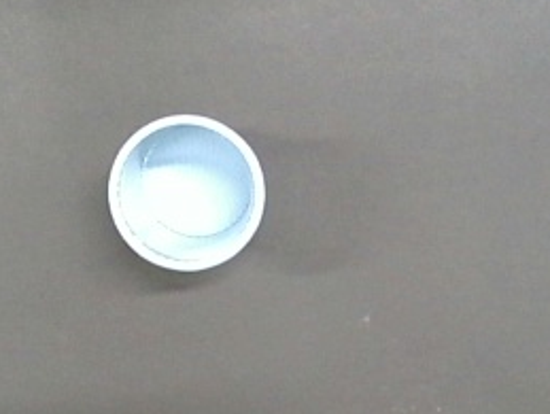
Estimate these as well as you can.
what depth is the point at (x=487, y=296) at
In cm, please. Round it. It's roughly 59 cm from the lens.
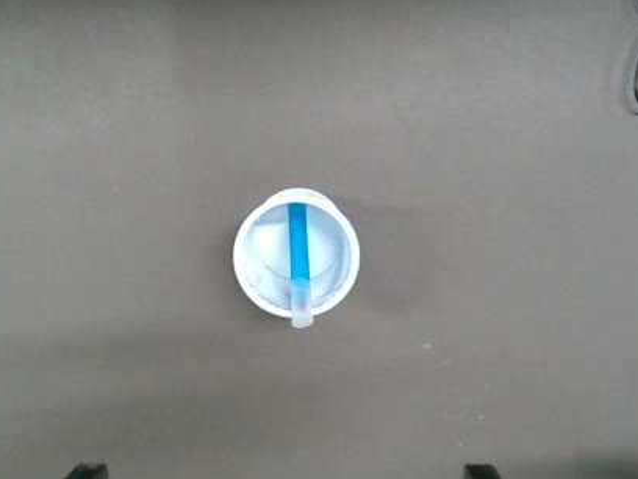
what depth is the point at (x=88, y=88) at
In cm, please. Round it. It's roughly 52 cm from the lens.
